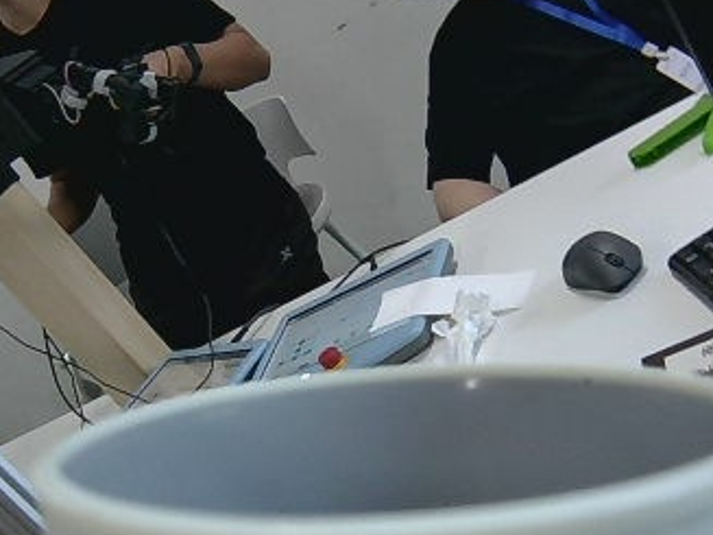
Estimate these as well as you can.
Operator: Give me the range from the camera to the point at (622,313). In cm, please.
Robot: Approximately 98.5 cm.
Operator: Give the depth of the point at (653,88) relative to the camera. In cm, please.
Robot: I'd say 149.9 cm.
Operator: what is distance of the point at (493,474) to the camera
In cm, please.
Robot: 16.2 cm or so.
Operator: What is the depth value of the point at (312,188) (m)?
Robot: It's 2.139 m away.
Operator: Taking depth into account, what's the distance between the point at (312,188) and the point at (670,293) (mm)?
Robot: approx 1255 mm
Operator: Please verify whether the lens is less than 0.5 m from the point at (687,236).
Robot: no
